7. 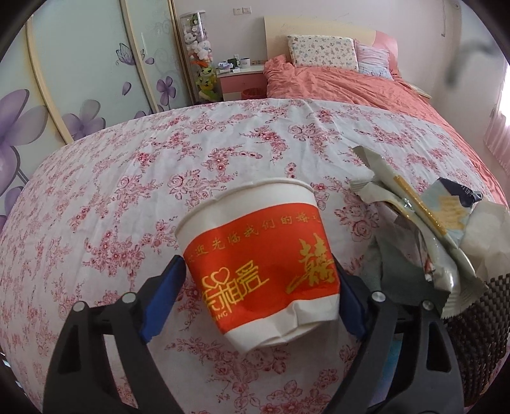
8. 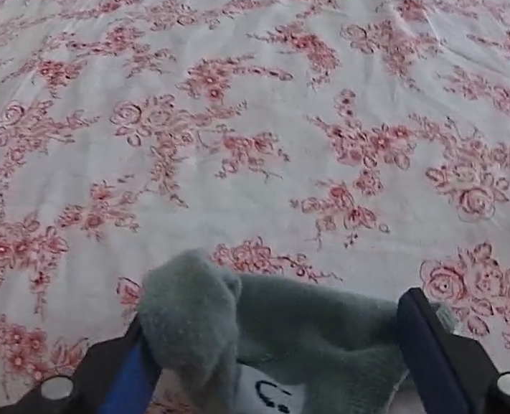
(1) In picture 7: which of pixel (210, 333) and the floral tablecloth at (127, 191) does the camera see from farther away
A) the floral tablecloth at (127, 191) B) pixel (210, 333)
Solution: A) the floral tablecloth at (127, 191)
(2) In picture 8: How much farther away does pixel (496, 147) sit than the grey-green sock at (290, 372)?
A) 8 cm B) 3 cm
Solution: A) 8 cm
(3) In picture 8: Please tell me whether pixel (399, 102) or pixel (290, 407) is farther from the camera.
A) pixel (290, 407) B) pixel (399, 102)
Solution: B) pixel (399, 102)
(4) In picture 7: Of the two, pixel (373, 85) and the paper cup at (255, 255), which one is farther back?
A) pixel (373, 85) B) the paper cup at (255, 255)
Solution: A) pixel (373, 85)
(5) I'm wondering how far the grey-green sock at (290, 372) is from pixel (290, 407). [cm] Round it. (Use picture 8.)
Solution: 1 cm
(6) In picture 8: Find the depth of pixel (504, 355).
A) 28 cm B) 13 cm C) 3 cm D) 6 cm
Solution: B) 13 cm
